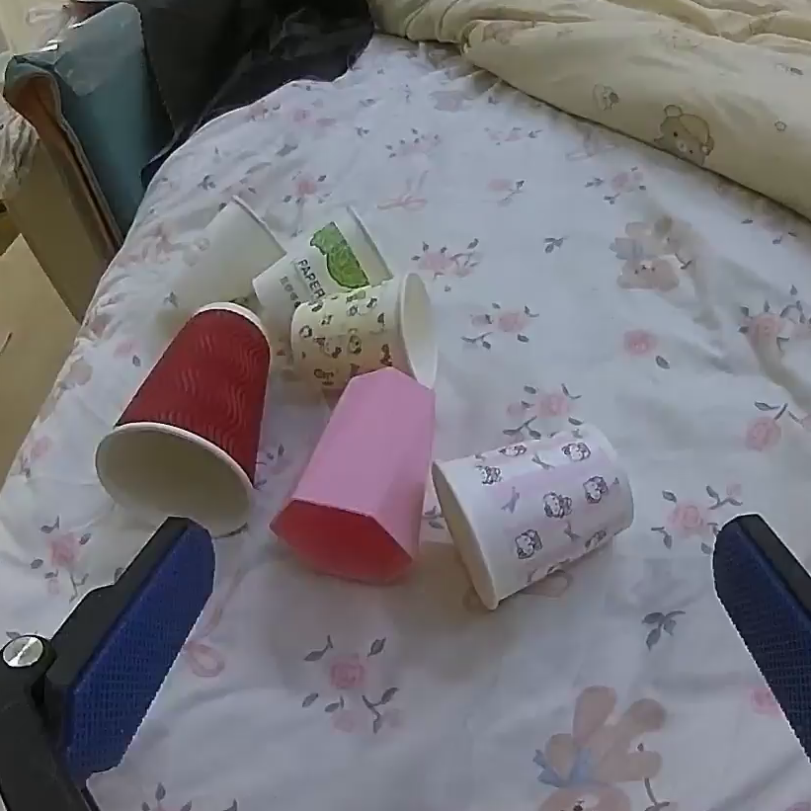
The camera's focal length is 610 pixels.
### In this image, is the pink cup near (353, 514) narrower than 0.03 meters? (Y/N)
N

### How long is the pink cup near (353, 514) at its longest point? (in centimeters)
10.7 centimeters

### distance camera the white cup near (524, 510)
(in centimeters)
23.4 centimeters

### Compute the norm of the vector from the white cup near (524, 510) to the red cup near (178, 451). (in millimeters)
169 millimeters

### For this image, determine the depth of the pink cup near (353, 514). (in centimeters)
24.5 centimeters

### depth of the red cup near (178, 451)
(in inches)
10.8 inches

